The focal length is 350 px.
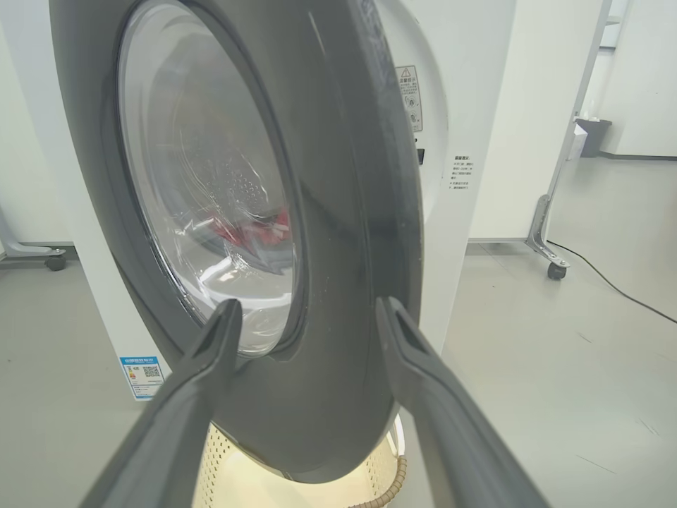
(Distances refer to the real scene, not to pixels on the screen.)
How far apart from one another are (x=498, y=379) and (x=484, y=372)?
2.8cm

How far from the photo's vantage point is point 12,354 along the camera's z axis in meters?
0.677

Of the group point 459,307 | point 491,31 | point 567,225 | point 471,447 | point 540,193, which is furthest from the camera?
point 567,225

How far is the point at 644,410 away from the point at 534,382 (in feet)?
0.630

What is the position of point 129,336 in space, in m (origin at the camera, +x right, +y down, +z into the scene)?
(-0.329, 0.130, 0.506)

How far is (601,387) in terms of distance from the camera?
0.716 m

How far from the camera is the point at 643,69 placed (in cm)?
240.7

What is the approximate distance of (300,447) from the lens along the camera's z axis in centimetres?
22.1

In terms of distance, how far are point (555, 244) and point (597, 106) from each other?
6.559ft

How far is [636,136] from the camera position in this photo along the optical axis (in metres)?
2.561

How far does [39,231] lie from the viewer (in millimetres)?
995

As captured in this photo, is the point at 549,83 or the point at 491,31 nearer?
the point at 491,31

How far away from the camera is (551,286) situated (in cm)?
107.9

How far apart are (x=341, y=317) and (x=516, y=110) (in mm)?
1082

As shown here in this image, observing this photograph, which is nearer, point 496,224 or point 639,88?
point 496,224

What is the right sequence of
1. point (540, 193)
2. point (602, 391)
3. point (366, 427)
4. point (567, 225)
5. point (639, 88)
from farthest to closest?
point (639, 88) → point (567, 225) → point (540, 193) → point (602, 391) → point (366, 427)

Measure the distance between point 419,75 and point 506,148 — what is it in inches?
29.82

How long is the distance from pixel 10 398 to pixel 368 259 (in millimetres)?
829

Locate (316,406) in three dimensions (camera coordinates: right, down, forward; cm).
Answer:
(-1.3, 8.8, 19.5)

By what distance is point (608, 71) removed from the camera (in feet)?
8.380

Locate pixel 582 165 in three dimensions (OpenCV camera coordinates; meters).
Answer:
(1.732, -0.629, 2.611)

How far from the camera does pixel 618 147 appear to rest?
8.486ft
